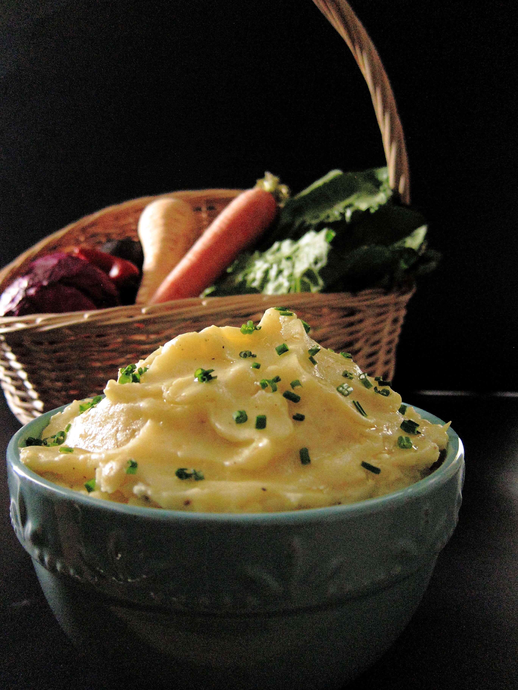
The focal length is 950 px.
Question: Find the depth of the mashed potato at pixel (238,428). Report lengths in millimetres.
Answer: Estimated at 331 millimetres.

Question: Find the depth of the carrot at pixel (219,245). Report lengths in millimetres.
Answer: Estimated at 605 millimetres.

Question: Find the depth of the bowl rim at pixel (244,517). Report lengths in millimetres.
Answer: Estimated at 308 millimetres.

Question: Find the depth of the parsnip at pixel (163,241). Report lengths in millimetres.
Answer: Estimated at 627 millimetres.

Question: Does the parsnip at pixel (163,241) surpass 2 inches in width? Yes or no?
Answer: no

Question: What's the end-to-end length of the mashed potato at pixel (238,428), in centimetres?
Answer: It measures roughly 15.0 centimetres.

